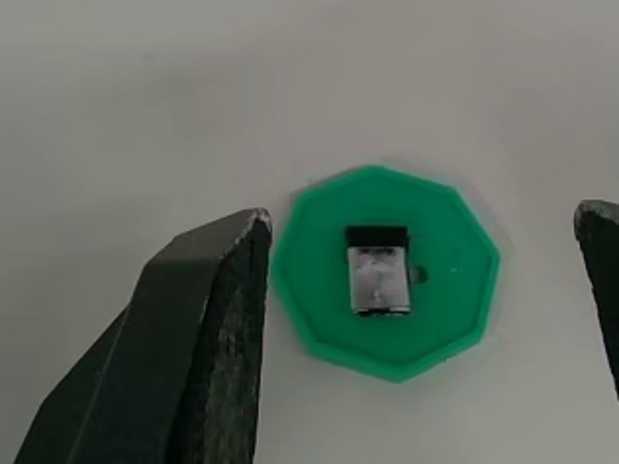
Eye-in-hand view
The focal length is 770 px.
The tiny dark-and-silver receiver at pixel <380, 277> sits 16.1 cm from the camera.
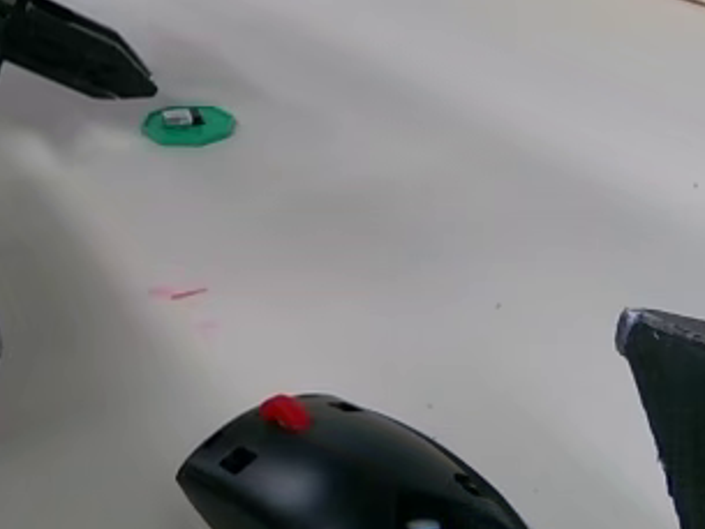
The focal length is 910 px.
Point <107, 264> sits 35.2 cm from the camera.
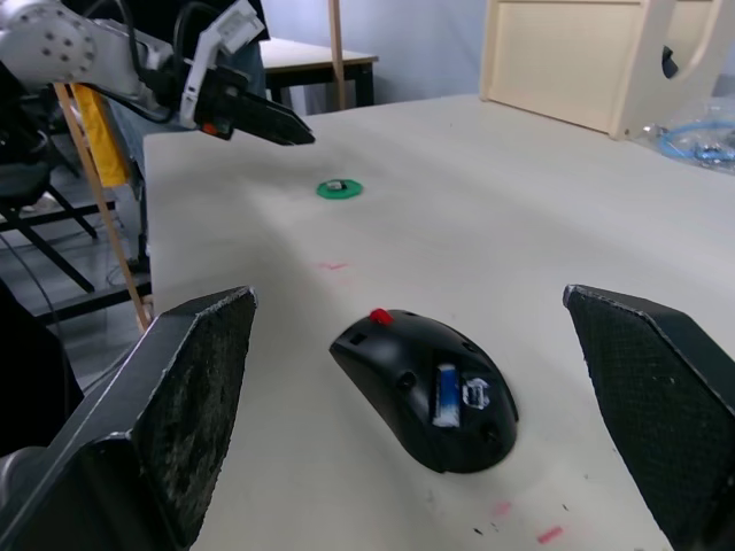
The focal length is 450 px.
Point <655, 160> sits 55.4 cm from the camera.
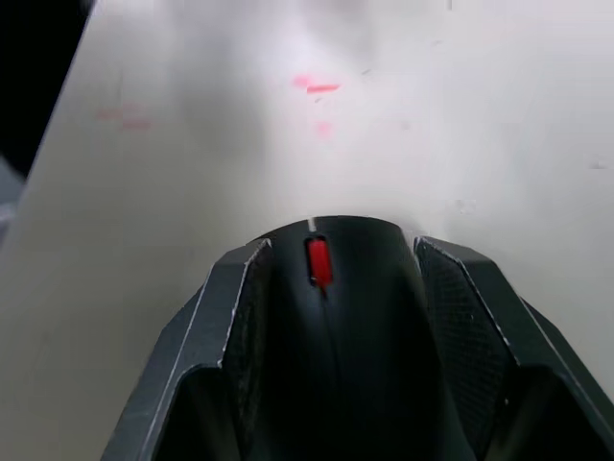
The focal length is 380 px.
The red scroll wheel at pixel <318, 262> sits 9.7 cm from the camera.
